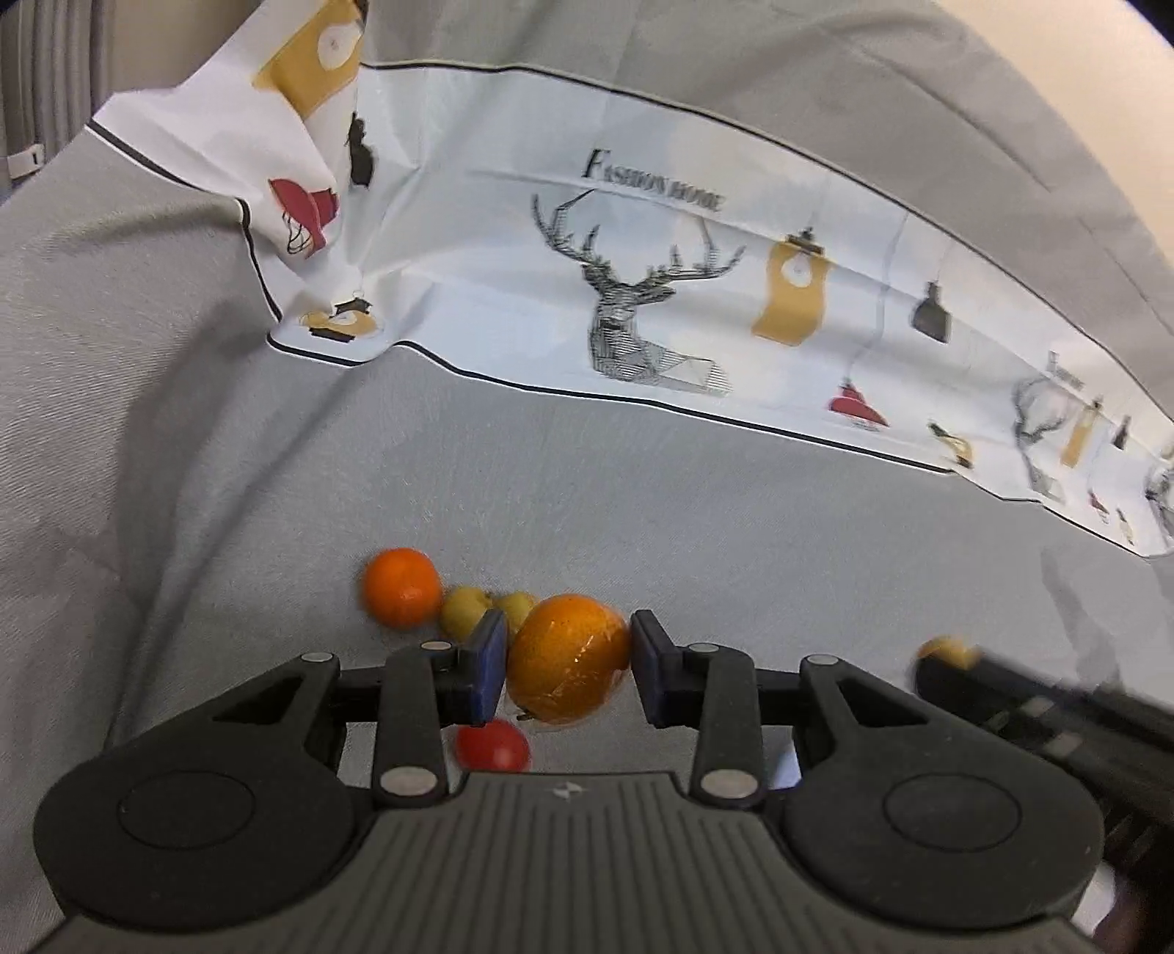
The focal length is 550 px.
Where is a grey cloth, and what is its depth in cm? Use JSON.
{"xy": [202, 488], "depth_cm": 26.1}
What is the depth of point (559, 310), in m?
0.44
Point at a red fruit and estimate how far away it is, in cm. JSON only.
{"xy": [495, 746], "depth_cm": 21.5}
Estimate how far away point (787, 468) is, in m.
0.41
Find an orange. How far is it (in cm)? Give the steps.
Pixel: (401, 581)
Endpoints: (397, 548), (406, 630)
Size in pixels = sqrt((406 - 397)^2 + (630 - 548)^2) = 82 px
Actual size ≈ 3.9 cm
Distance from the camera = focal length * actual size / size in pixels = 550 * 3.9 / 82 = 26.2 cm
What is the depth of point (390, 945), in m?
0.04
